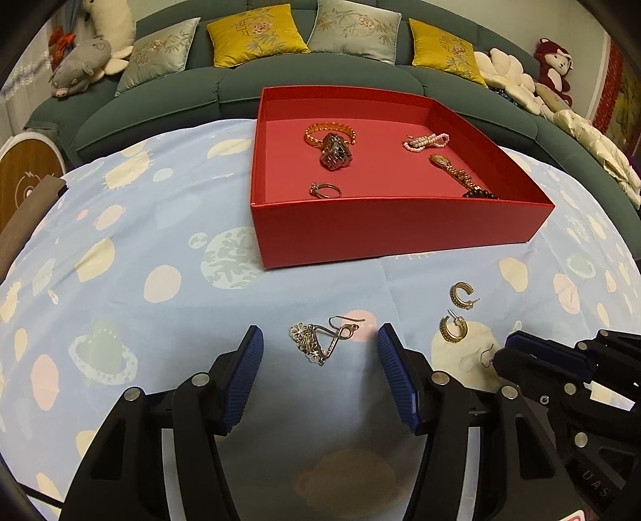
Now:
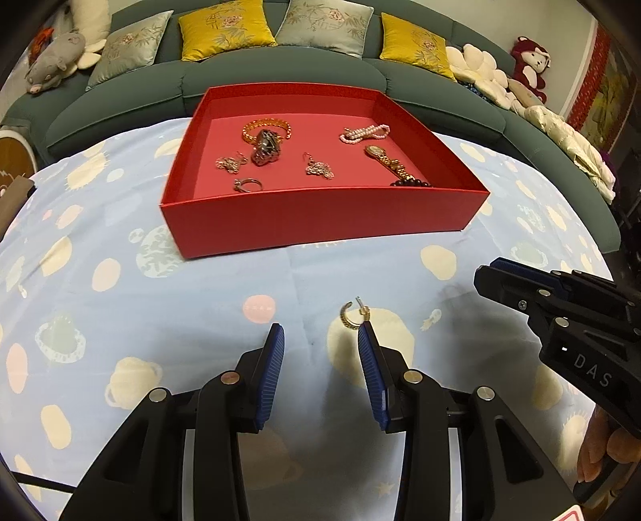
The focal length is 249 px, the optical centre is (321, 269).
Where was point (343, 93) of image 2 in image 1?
[399, 99]
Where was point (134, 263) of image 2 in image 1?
[198, 272]
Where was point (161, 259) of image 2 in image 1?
[233, 268]
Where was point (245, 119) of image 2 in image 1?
[303, 122]
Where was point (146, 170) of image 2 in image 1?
[201, 170]
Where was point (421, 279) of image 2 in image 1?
[503, 291]
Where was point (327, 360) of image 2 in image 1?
hidden
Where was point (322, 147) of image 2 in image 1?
[390, 154]
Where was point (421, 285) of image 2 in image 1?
[503, 298]
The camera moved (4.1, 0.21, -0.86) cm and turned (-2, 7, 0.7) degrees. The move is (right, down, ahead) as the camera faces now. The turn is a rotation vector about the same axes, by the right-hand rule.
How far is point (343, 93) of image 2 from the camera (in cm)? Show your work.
In image 1: (399, 99)
Lens distortion: too large to triangulate
Depth: about 28.1 cm
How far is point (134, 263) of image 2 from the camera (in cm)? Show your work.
In image 1: (198, 272)
Lens distortion: too large to triangulate
Depth: about 14.2 cm
